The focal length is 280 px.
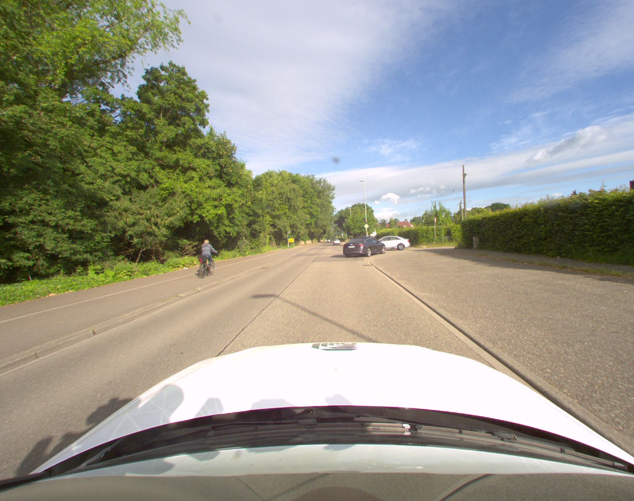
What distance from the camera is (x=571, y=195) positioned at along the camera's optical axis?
33.0ft

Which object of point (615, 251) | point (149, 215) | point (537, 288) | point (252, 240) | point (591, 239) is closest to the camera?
point (537, 288)

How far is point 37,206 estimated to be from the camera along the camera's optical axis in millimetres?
9570

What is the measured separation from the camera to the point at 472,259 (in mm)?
12562

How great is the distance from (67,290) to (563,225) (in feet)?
59.0

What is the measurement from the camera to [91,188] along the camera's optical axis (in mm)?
13077

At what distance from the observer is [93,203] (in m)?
12.7

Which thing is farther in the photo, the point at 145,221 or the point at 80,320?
the point at 145,221

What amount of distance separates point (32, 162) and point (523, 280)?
15.6m

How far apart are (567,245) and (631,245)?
2.30 metres

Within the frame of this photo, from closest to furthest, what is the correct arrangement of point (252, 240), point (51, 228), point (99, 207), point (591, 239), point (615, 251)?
point (615, 251), point (591, 239), point (51, 228), point (99, 207), point (252, 240)

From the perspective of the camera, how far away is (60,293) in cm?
952

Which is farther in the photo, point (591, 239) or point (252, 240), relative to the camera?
point (252, 240)

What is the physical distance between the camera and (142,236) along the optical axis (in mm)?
17025

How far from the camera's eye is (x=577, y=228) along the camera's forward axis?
31.2ft

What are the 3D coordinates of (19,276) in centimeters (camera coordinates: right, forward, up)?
(-1076, 1065, -90)

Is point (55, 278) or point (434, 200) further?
point (434, 200)

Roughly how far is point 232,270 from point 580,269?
49.2 feet

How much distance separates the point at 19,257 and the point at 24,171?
289 cm

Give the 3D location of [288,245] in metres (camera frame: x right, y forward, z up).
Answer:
(-5.12, 50.82, 1.00)

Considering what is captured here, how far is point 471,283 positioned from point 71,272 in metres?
15.7

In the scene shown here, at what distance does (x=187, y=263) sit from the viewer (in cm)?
1705

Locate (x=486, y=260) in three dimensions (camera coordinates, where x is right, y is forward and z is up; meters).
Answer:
(7.45, 11.74, -0.44)
